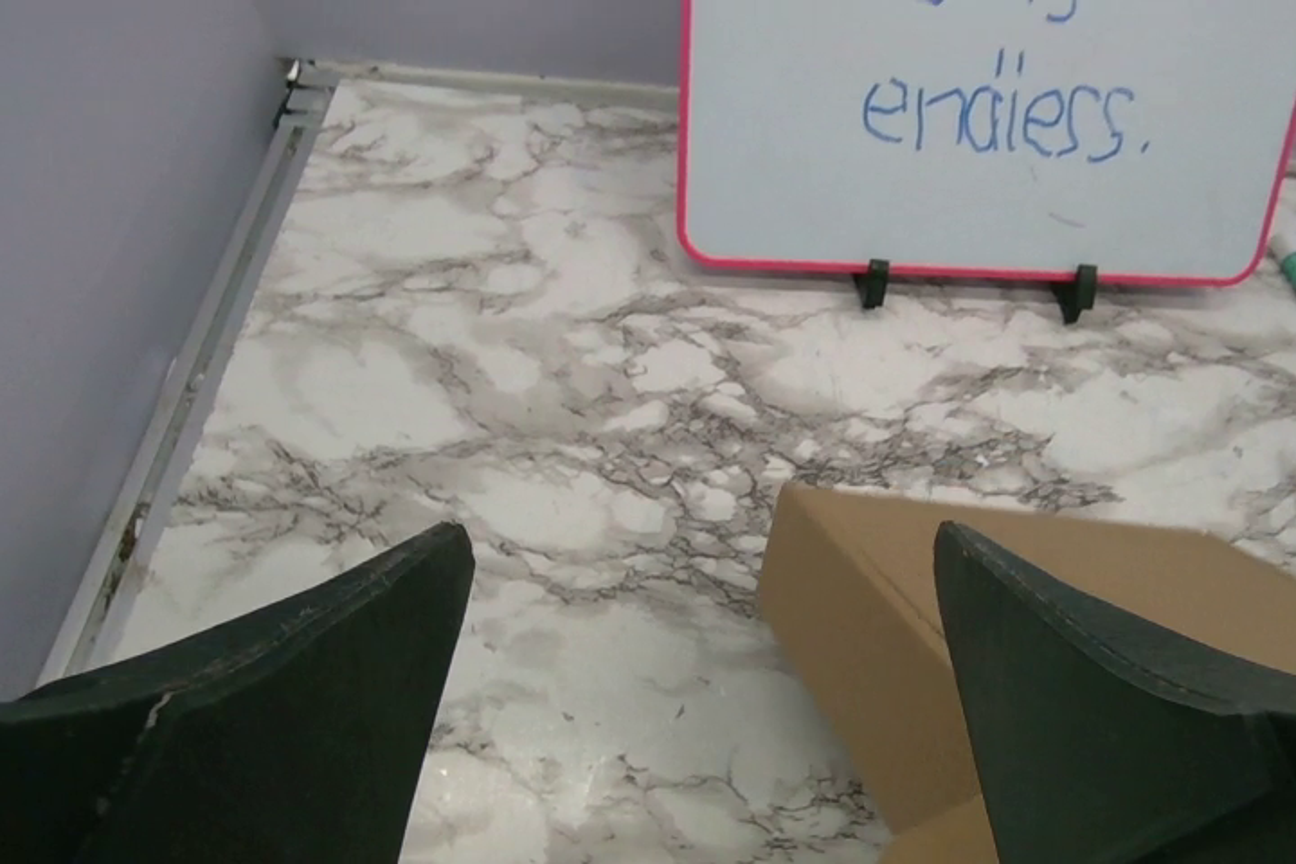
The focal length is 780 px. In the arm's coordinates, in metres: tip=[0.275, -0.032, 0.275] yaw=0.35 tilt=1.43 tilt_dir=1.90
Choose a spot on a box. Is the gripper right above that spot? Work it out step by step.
Box: pixel (845, 589)
Going straight down, the gripper lands at: (653, 773)
Gap right in the picture: about 0.064 m
Gap up in the picture: about 0.044 m
Picture right, in the arm's axes = (cos(yaw), sin(yaw)) = (cos(0.35), sin(0.35)) = (0.939, 0.343)
Picture up, in the arm's axes = (-sin(yaw), cos(yaw)) = (-0.343, 0.939)
Move = gap right * picture right + gap up * picture up = 0.064 * (0.939, 0.343) + 0.044 * (-0.343, 0.939) = (0.045, 0.063) m
Target = tip + move = (0.275, -0.032) + (0.045, 0.063) = (0.320, 0.031) m
Distance to move = sqrt(0.045^2 + 0.063^2) = 0.077 m
Lined up (within 0.02 m)? 0.077 >= 0.02, so no
